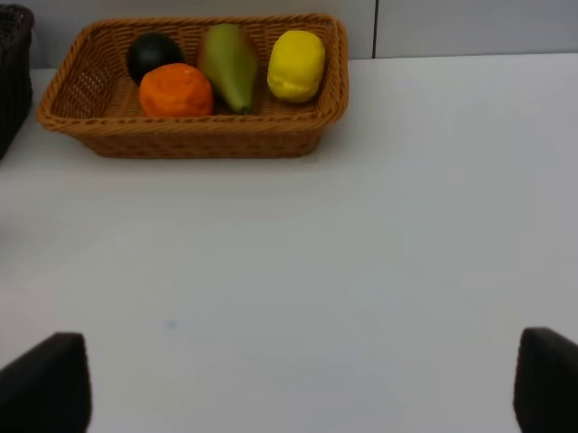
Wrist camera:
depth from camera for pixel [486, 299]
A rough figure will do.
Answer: 17 in
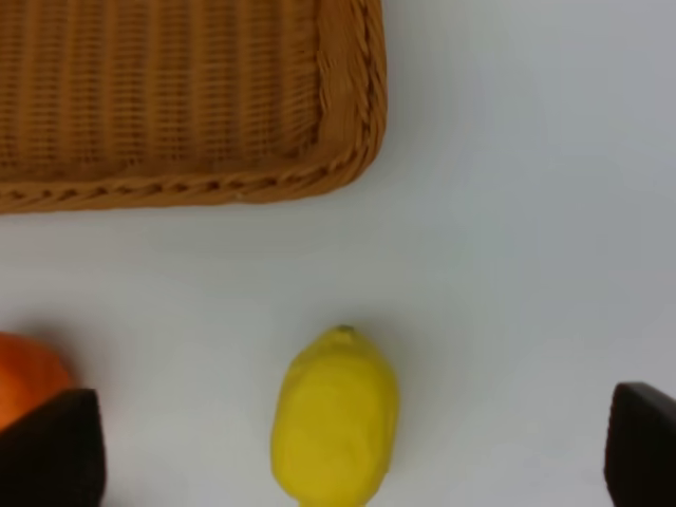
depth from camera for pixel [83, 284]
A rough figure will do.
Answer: 14 in
